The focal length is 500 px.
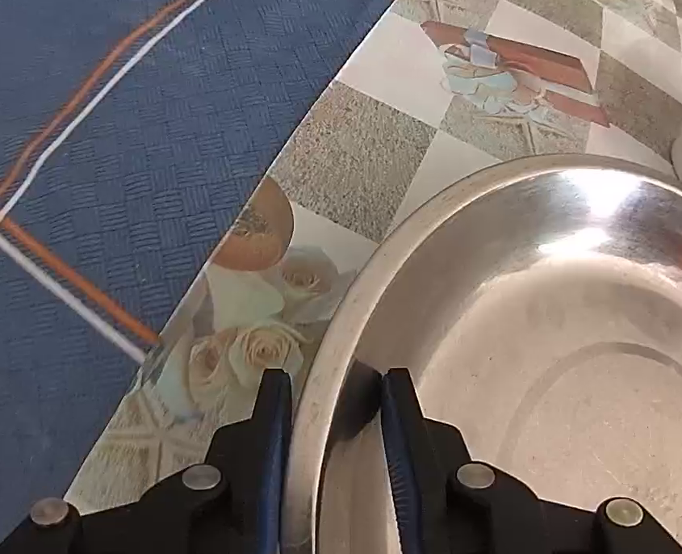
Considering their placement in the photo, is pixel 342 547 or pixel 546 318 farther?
pixel 546 318

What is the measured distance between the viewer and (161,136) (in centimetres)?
18.2

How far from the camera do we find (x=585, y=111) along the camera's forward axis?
216 millimetres

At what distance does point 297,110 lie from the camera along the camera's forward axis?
192 mm

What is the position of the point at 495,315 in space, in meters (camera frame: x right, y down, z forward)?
(0.050, 0.013, 0.154)

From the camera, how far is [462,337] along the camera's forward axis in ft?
0.489

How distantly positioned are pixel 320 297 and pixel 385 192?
0.158 feet

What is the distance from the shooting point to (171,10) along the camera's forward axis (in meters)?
0.212

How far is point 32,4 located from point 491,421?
0.304 metres

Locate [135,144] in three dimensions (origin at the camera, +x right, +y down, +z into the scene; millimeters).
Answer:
(-82, -52, 179)

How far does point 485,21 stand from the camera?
23.4cm

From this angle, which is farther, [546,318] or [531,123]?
[531,123]

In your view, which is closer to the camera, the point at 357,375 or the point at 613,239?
the point at 357,375

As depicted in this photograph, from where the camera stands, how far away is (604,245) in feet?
0.544

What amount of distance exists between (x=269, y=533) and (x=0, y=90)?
0.751 feet

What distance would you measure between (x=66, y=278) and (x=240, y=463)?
0.110 m

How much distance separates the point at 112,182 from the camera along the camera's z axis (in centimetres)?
17.1
